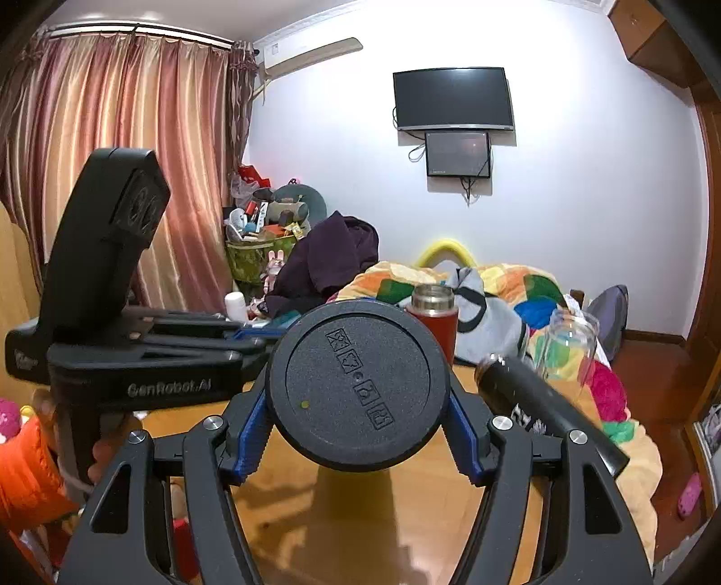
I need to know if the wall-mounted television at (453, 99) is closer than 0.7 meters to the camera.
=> no
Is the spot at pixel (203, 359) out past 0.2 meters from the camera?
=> no
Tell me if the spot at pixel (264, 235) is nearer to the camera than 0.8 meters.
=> no
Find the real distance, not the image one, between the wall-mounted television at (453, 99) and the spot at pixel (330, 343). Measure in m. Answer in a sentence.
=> The distance from the wall-mounted television at (453, 99) to the spot at pixel (330, 343) is 1.84 meters.
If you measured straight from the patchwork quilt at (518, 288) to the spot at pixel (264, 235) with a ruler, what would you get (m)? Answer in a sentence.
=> The direct distance between the patchwork quilt at (518, 288) and the spot at pixel (264, 235) works out to 1.58 meters.
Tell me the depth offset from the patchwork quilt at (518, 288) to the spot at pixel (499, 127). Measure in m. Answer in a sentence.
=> Seen from the camera, the spot at pixel (499, 127) lies further off than the patchwork quilt at (518, 288) by about 0.44 meters.
